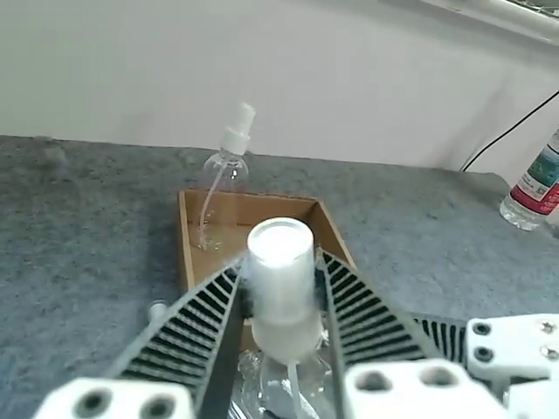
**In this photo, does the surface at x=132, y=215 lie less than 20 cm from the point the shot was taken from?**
Nope

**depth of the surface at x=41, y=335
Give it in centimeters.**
32.7 cm

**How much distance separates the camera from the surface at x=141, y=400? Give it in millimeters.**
70 mm

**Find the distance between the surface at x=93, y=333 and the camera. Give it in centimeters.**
33.8 cm

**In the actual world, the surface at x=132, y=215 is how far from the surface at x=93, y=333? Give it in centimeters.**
15.5 cm

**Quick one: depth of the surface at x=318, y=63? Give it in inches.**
23.1 in

